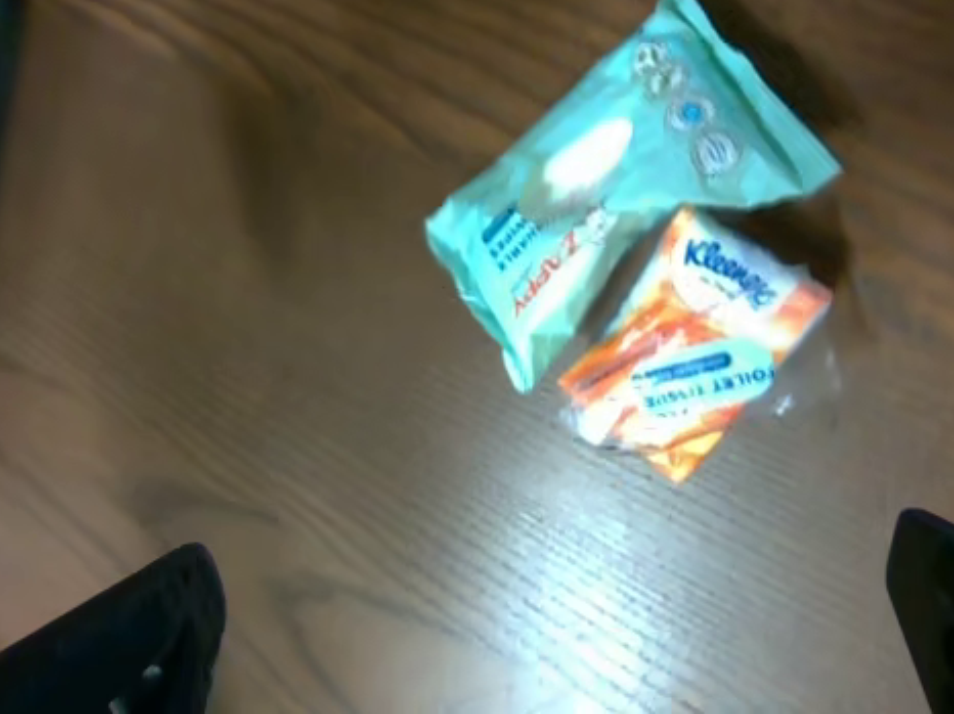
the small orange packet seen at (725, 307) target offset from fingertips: Right 0.055 metres, up 0.000 metres, forward 0.108 metres
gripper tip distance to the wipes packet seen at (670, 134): 0.136 metres
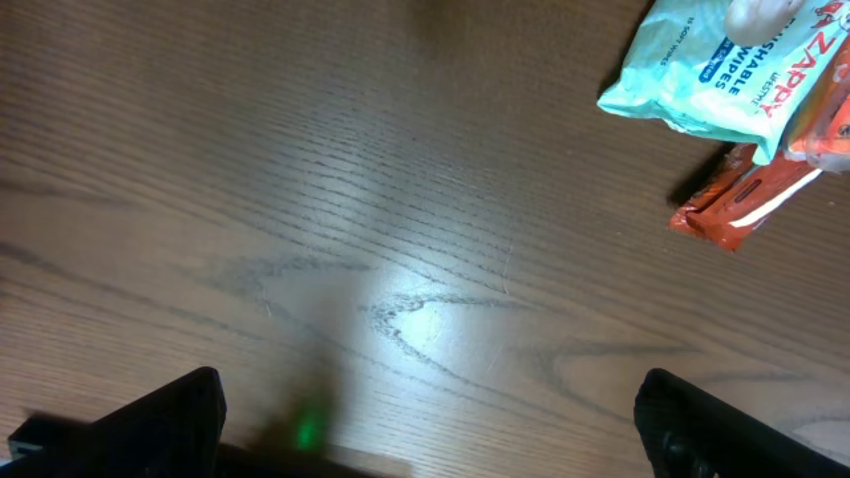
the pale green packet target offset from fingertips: Right 0.127 metres, up 0.050 metres, forward 0.124 metres
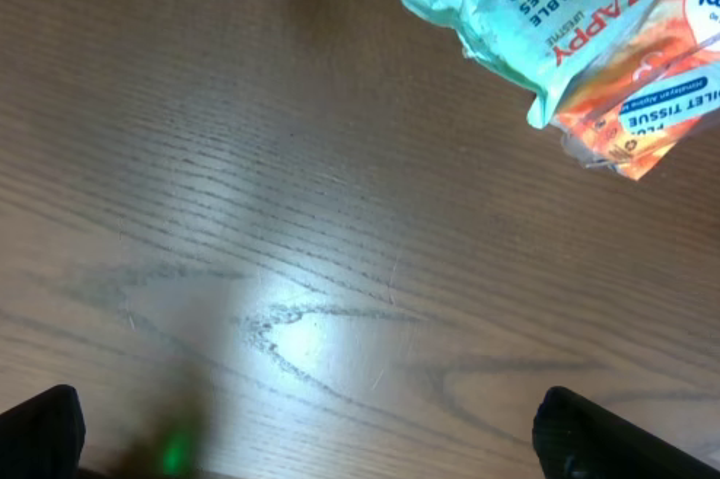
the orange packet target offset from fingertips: Right 0.141 metres, up 0.051 metres, forward 0.123 metres
